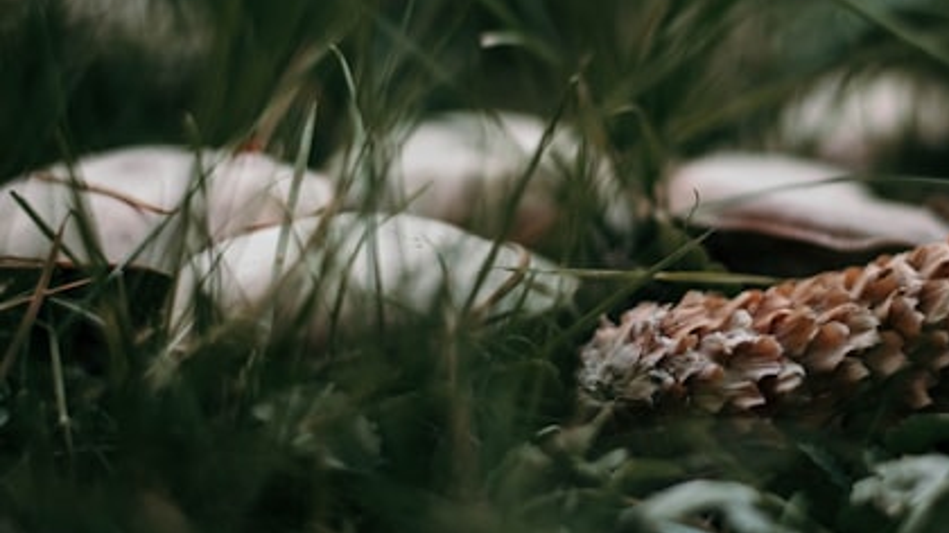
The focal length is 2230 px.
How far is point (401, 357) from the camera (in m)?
0.402
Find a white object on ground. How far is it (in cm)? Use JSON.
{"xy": [360, 276], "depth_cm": 43.7}
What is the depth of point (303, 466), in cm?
38.9
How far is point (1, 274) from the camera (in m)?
0.437
